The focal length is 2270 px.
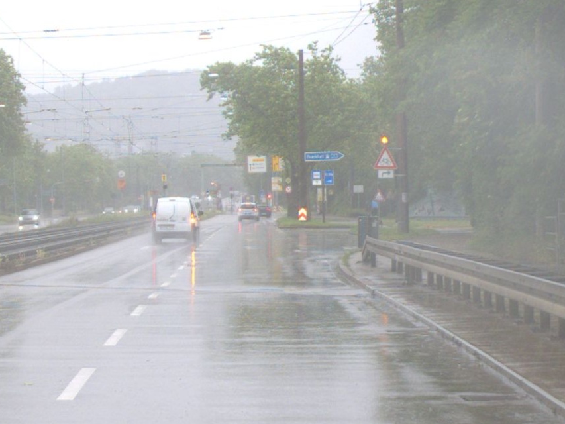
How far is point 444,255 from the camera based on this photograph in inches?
1328

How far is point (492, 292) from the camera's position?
30156 millimetres

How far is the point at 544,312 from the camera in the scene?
80.8ft

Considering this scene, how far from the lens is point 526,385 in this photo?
19.0 m

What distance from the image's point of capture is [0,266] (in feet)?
146

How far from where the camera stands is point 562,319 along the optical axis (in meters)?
23.3
